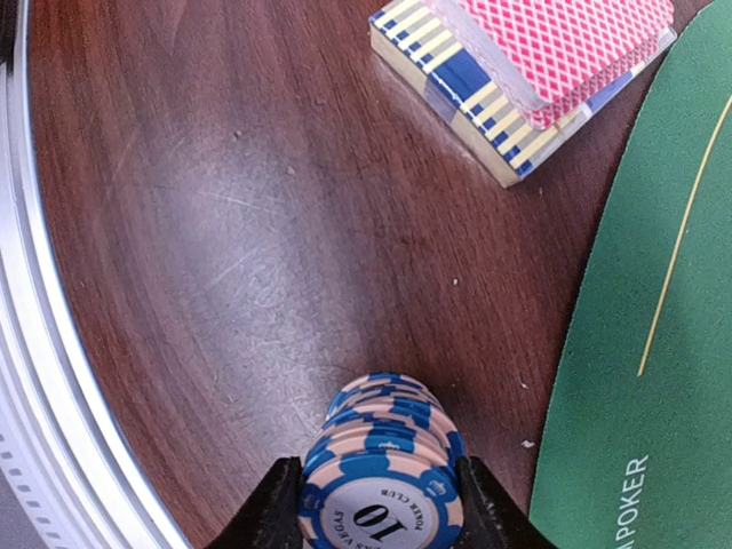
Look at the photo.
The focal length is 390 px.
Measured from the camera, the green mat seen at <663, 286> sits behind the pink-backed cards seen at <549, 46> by 4 cm.
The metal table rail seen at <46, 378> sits 13 cm from the camera.
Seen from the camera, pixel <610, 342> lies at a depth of 12 cm.
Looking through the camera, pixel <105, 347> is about 13 cm away.
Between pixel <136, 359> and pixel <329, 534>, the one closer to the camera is pixel <329, 534>.
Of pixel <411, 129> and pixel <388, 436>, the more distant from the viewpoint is pixel <411, 129>.
